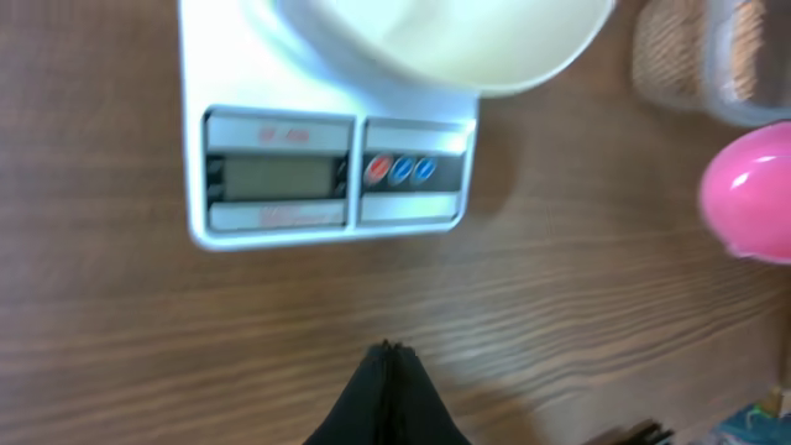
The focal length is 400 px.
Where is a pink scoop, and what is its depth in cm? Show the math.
Position in the image: (745, 189)
Edges: (745, 136), (745, 256)
Apparent size = 256 − 136 = 120 px
True size ≈ 6.5 cm
Distance = focal length × true size ÷ apparent size = 400 × 6.5 ÷ 120 = 21.7 cm
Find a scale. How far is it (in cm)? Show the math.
Position in the image: (330, 146)
Edges: (185, 126), (476, 117)
Apparent size = √((476 − 185)² + (126 − 117)²) = 291 px
True size ≈ 15.1 cm
Distance = focal length × true size ÷ apparent size = 400 × 15.1 ÷ 291 = 20.8 cm
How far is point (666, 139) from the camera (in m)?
0.379
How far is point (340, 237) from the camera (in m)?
0.211
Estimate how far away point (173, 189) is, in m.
0.180
